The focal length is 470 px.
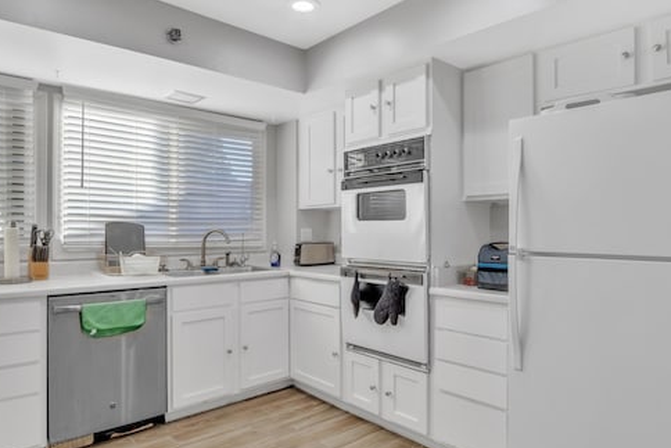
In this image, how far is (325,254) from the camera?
3907 millimetres

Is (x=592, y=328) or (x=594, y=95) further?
(x=594, y=95)

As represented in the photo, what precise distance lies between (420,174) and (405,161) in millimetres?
153

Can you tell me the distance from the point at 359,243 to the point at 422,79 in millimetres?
1049

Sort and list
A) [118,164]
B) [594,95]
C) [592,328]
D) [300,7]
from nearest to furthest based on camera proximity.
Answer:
[592,328] → [594,95] → [300,7] → [118,164]

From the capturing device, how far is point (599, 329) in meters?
1.69

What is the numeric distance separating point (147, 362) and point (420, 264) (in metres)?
1.76

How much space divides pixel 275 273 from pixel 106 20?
1.87 metres

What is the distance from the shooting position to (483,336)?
2265mm

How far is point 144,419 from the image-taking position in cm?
287

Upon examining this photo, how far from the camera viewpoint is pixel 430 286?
255 centimetres

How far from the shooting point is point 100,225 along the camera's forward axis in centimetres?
333

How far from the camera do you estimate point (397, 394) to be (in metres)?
2.72

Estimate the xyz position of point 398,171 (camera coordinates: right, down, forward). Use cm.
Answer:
(37, -31, 275)

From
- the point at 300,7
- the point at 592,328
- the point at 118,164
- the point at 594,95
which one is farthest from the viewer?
the point at 118,164

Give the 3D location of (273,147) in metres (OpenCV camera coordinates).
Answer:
(-0.55, -0.68, 4.27)

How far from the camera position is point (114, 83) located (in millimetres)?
3136

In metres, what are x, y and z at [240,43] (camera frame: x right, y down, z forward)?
(-0.59, -1.12, 3.00)

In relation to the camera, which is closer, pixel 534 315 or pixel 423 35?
pixel 534 315

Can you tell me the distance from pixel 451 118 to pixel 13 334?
2591 mm

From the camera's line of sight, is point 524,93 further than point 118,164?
No

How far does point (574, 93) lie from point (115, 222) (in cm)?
297

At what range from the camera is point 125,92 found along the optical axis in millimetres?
3328
